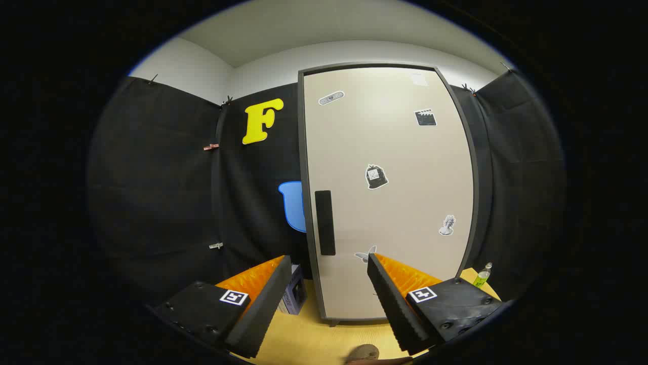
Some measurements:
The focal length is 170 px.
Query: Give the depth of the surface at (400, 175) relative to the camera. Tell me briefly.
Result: Seen from the camera, the surface at (400, 175) lies at a depth of 31.8 cm.
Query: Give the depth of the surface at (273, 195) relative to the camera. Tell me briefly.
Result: Seen from the camera, the surface at (273, 195) lies at a depth of 87.9 cm.
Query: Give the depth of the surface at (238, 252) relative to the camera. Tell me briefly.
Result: Seen from the camera, the surface at (238, 252) lies at a depth of 92.6 cm.
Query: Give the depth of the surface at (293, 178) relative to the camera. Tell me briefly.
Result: Seen from the camera, the surface at (293, 178) lies at a depth of 85.3 cm.
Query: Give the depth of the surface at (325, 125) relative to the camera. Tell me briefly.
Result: Seen from the camera, the surface at (325, 125) lies at a depth of 33.8 cm.
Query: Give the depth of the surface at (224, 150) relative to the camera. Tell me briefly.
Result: Seen from the camera, the surface at (224, 150) lies at a depth of 85.7 cm.
